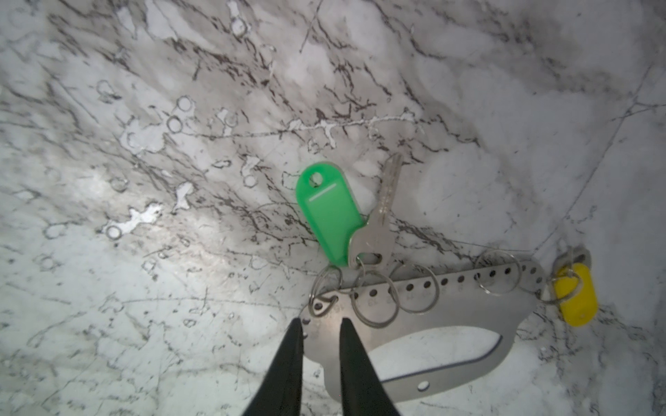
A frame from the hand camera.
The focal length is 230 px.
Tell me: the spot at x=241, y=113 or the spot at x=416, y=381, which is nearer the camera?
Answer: spot at x=241, y=113
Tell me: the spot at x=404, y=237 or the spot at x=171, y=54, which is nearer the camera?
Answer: spot at x=171, y=54
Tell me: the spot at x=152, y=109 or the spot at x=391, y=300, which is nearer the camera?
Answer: spot at x=152, y=109
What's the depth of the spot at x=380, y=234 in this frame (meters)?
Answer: 0.113
